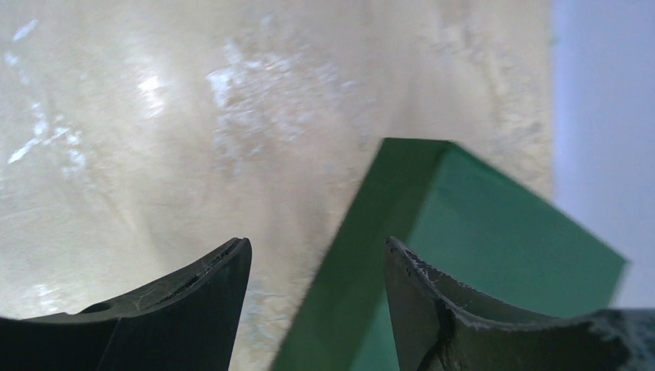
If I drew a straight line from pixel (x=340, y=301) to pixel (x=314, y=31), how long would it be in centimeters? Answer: 18.9
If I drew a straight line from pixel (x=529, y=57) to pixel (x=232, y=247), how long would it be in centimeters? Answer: 33.7
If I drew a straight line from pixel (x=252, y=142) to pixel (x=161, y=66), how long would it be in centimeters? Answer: 7.2
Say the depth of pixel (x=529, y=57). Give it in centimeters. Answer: 32.0
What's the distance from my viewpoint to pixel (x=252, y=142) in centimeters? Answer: 23.1
